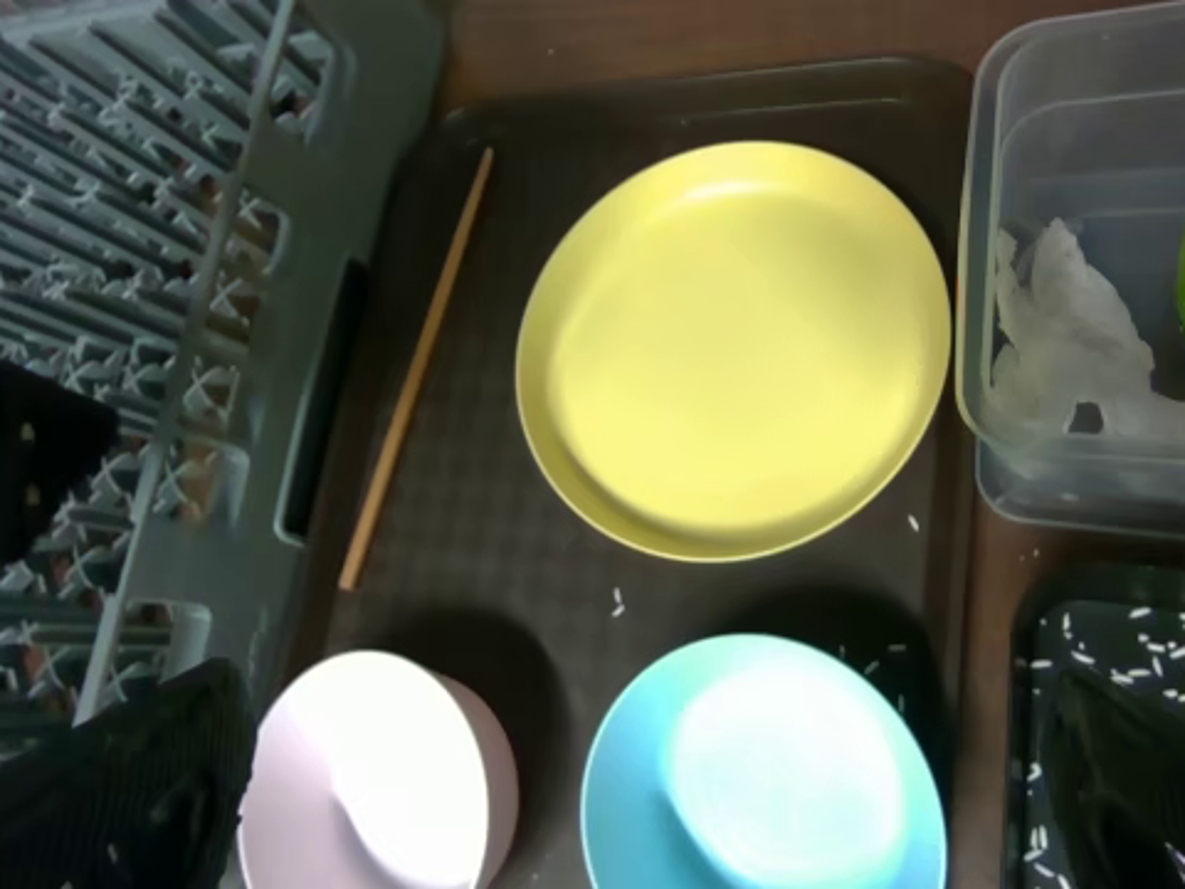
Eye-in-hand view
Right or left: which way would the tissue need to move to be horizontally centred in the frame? left
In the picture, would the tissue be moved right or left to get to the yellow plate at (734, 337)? left
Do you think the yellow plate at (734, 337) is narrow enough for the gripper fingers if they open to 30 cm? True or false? true
